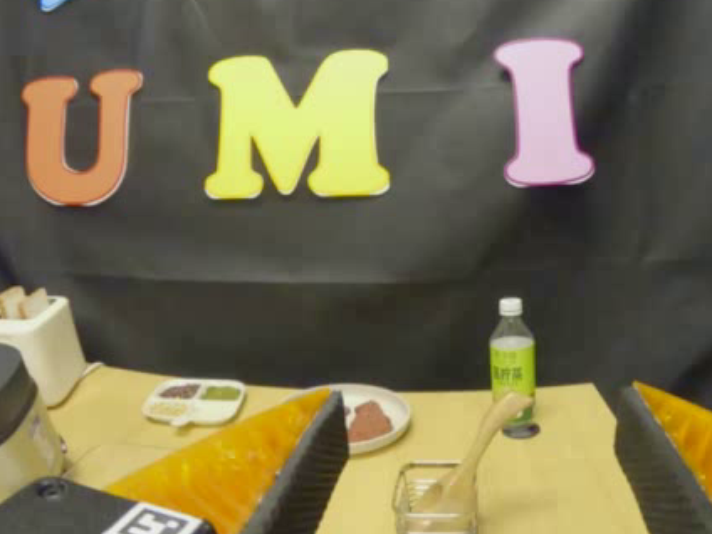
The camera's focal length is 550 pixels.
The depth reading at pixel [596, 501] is 50.9 cm.
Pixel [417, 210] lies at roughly 94.5 cm from the camera.
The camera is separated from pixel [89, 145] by 99.6 cm.
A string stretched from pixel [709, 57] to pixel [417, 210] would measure 65.6 cm.
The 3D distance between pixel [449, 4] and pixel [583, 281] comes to 64.3 cm.
